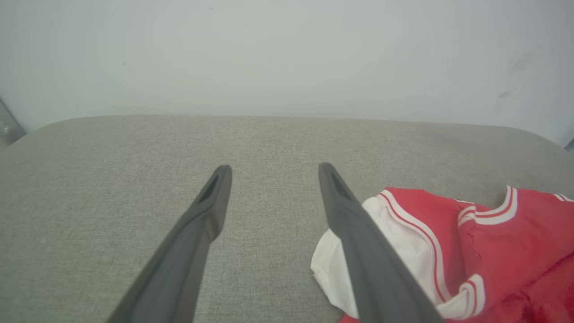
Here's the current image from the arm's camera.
Estimate the distance between the camera and point (143, 72). Measure in cm. Use a full sentence.
Along the camera's viewing axis, point (143, 72) is 50.2 centimetres out.
Any idea how far point (471, 237) is from the pale wall @ (287, 54), in cm? Use a full sentence.
The vector from point (471, 237) to the pale wall @ (287, 54) has a length of 47.7 centimetres.
Which is closer: point (325, 84), point (176, 176)? Use a full sentence.
Between point (325, 84) and point (176, 176), the one more in the foreground is point (176, 176).
